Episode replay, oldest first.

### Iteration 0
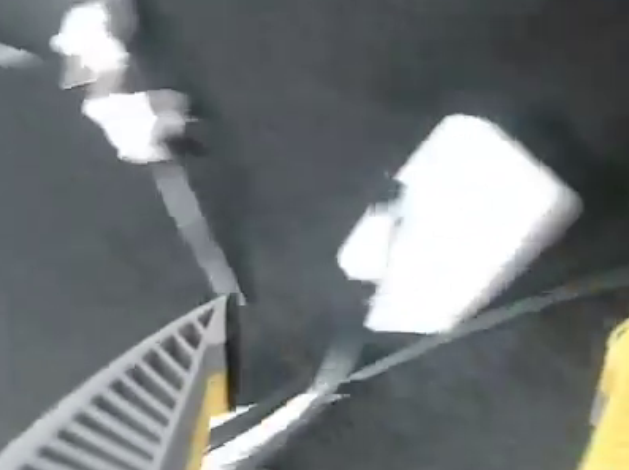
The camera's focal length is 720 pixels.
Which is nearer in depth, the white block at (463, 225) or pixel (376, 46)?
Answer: the white block at (463, 225)

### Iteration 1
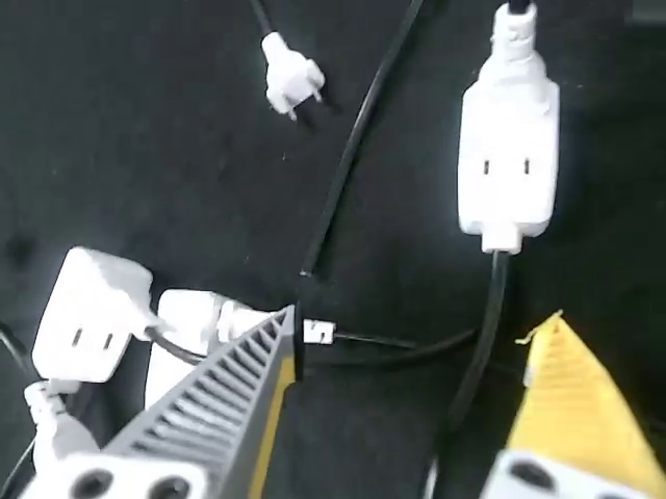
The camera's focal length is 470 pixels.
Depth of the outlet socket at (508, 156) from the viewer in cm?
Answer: roughly 15 cm
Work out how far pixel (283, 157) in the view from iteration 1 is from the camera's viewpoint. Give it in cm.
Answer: roughly 20 cm
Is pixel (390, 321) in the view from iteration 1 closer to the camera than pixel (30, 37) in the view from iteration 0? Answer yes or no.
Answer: yes
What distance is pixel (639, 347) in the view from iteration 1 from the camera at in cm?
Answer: roughly 15 cm
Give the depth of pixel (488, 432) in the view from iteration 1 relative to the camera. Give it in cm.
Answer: roughly 15 cm
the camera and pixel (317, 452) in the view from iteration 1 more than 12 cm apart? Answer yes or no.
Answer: yes
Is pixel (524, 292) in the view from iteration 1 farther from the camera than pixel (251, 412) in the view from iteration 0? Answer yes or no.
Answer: no
